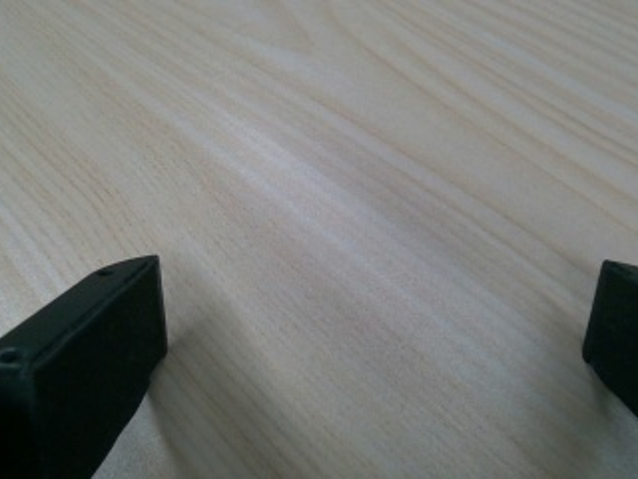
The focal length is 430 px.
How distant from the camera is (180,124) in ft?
0.421

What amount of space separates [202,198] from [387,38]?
0.081 metres

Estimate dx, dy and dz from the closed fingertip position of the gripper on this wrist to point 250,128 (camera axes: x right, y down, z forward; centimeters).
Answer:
(-3.2, -4.1, 1.5)

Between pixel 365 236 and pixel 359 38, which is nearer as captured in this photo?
pixel 365 236

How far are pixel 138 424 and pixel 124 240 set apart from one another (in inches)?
1.78

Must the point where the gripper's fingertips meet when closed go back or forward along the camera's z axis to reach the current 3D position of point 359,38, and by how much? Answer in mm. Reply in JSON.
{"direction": "forward", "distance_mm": 31}

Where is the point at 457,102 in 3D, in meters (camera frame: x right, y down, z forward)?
(0.042, -0.041, 0.129)

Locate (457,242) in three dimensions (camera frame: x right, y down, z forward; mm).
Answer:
(35, 1, 108)

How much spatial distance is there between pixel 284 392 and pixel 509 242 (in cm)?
6.6

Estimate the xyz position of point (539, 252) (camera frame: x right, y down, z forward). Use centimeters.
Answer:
(5.5, 0.3, 10.6)

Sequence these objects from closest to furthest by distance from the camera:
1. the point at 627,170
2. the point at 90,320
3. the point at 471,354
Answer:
the point at 90,320
the point at 471,354
the point at 627,170

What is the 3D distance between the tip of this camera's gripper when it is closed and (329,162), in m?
0.032

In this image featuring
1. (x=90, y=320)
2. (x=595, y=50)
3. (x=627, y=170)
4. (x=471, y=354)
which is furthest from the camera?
(x=595, y=50)

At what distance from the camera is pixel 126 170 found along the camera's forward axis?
0.122 meters

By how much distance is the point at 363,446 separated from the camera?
0.088m

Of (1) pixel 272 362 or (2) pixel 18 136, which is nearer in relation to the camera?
(1) pixel 272 362

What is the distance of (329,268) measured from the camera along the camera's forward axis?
0.348 feet

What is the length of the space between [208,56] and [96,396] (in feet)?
0.369

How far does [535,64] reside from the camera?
13.5cm

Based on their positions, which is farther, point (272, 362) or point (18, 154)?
point (18, 154)

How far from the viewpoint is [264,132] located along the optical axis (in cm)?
12.6

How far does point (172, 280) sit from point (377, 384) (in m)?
0.055

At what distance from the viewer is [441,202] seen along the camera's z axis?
0.373 feet

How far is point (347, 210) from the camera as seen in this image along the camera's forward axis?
0.372 ft

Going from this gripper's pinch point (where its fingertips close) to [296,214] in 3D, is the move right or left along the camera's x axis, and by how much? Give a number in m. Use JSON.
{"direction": "left", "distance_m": 0.018}

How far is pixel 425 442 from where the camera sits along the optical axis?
0.289 feet

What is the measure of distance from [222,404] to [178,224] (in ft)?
0.154
